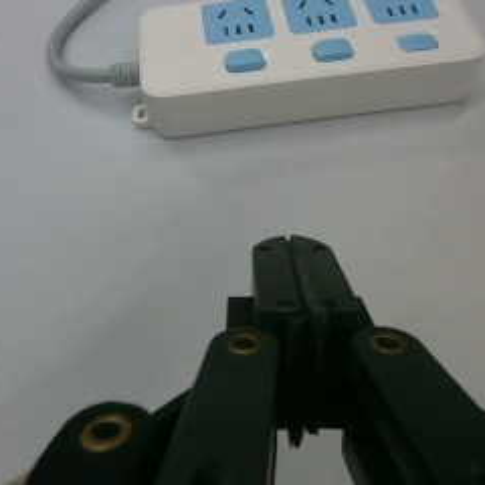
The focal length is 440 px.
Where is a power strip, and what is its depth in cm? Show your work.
Position in the image: (308, 57)
Edge pixels: (53, 68), (477, 68)
Apparent size = 477 - 53 = 424 px
Physical size ~ 21.9 cm
Distance from the camera = focal length * physical size / apparent size = 440 * 21.9 / 424 = 22.7 cm
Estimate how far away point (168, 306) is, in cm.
18.0
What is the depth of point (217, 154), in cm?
21.9
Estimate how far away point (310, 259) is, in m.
0.105
